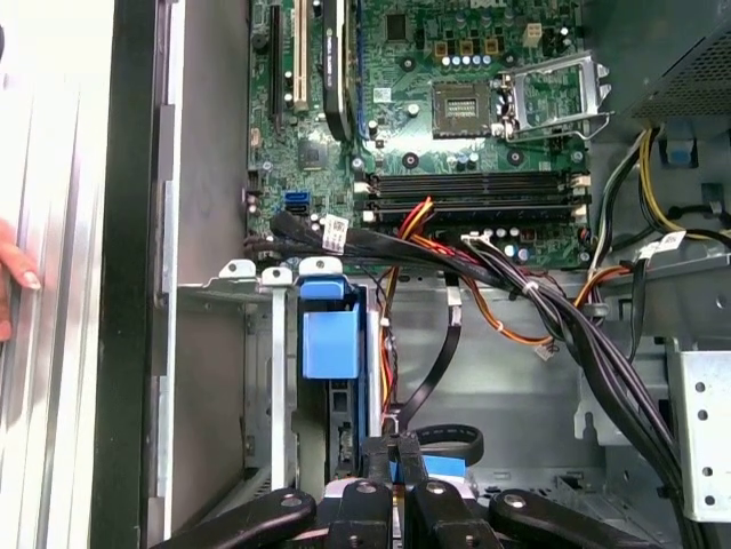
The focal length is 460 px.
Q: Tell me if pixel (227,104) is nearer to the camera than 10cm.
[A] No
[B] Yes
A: A
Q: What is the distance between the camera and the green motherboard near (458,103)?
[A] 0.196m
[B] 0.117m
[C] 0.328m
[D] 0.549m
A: C
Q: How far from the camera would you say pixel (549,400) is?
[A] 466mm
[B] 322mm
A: B
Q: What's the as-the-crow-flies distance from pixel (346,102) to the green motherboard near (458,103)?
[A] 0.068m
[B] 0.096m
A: B
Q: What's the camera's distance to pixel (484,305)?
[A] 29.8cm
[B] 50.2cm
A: A
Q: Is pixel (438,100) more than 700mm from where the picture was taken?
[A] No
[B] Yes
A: A
